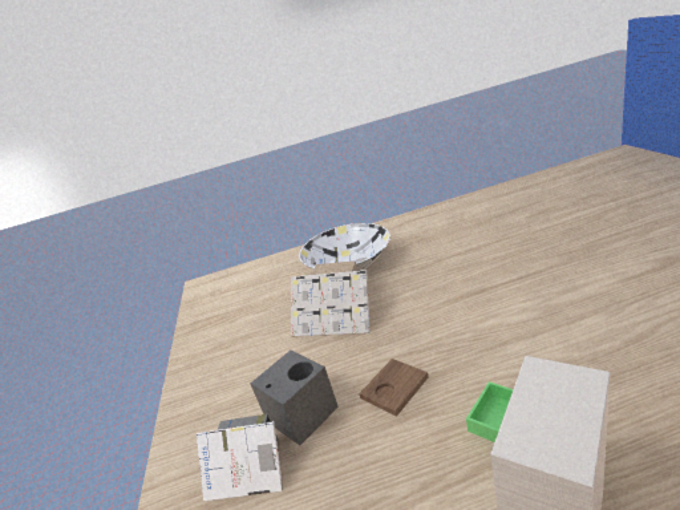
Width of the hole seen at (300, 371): 4 cm
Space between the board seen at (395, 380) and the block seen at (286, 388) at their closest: 3 cm
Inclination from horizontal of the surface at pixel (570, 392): 0°
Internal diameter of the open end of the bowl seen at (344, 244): 20 cm
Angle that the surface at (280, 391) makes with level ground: 0°
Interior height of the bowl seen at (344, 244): 5 cm
